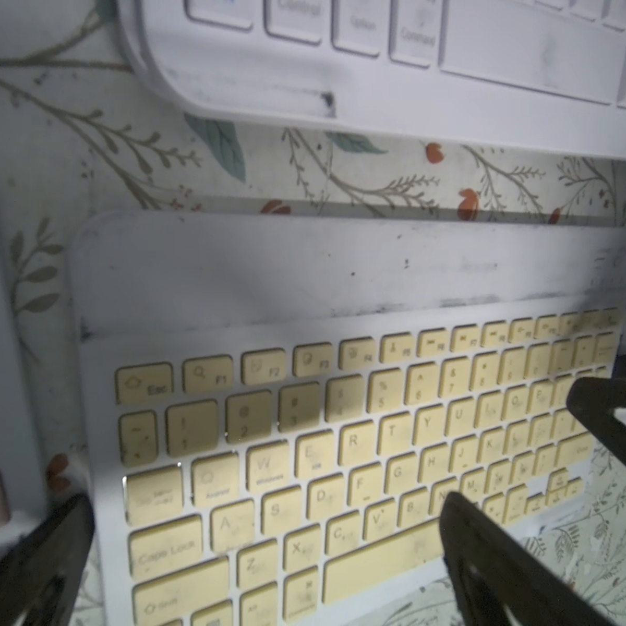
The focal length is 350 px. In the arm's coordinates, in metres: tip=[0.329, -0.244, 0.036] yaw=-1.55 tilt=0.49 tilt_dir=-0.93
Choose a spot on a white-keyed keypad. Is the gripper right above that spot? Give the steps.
White-keyed keypad: at (442, 65)
Spot straight below the gripper: (245, 478)
Error right in the picture ≈ 0.049 m
Error up in the picture ≈ 0.109 m
Picture right, in the arm's axes = (cos(yaw), sin(yaw)) = (cos(-1.55), sin(-1.55)) = (0.021, -1.000)
Picture up, in the arm's axes = (-sin(yaw), cos(yaw)) = (1.000, 0.021)
Move = error right * picture right + error up * picture up = 0.049 * (0.021, -1.000) + 0.109 * (1.000, 0.021) = (0.110, -0.047) m
Goal = tip + move = (0.329, -0.244) + (0.110, -0.047) = (0.439, -0.291) m
Length of the move = sqrt(0.110^2 + (-0.047)^2) = 0.120 m
Lined up (within 0.02 m)? 0.120 >= 0.02, so no
